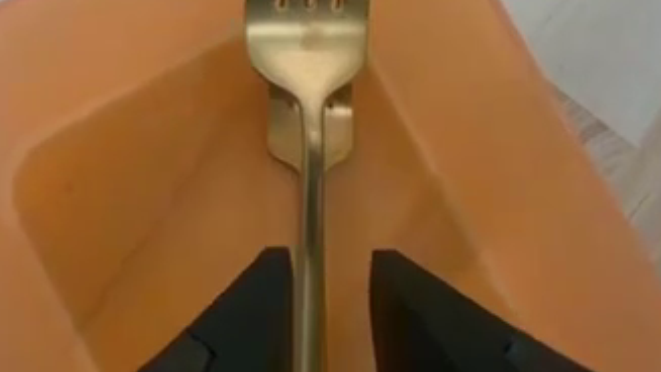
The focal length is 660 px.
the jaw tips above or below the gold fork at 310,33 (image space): below
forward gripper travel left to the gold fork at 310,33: 4 centimeters
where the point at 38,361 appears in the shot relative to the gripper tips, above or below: below
